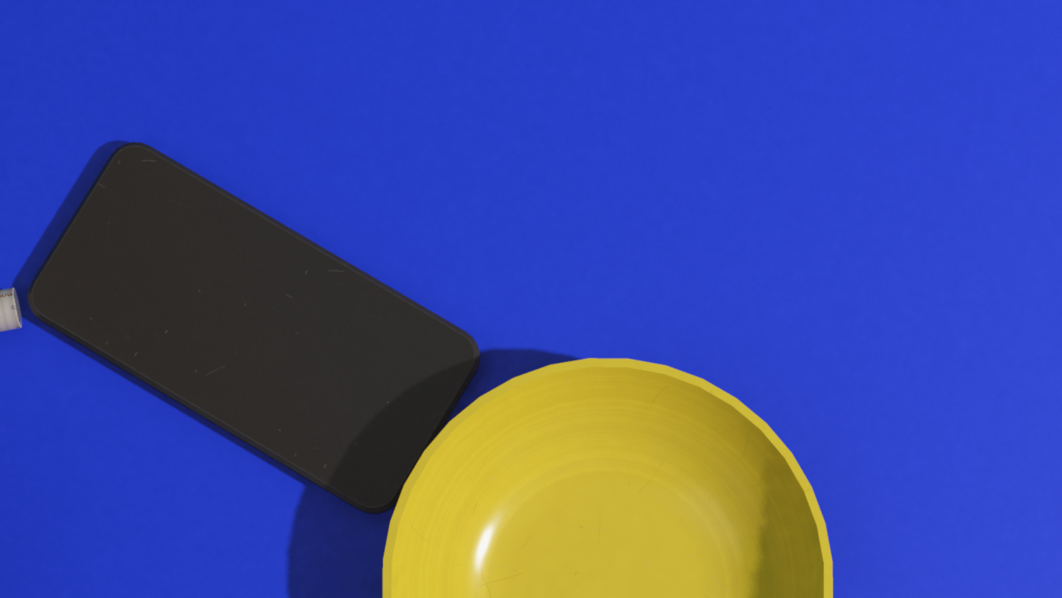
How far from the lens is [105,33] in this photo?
1.380 m

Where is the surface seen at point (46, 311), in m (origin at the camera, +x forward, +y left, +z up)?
(1.355, 0.168, -0.004)

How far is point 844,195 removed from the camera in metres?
1.370

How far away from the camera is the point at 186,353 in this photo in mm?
1352

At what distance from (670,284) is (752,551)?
99 mm

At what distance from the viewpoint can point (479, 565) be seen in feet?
4.402

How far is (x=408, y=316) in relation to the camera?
135.4 centimetres

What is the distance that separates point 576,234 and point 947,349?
136mm

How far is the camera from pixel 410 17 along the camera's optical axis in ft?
4.531

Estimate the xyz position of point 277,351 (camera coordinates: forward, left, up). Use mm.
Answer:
(1352, 88, -18)

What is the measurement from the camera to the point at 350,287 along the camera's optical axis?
4.449ft

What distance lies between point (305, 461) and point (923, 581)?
21.7 cm

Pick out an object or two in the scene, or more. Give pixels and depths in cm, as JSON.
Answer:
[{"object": "phone", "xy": [254, 327], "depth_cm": 135.4}]

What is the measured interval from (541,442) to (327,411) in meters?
0.075

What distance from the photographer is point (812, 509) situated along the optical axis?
1316 mm
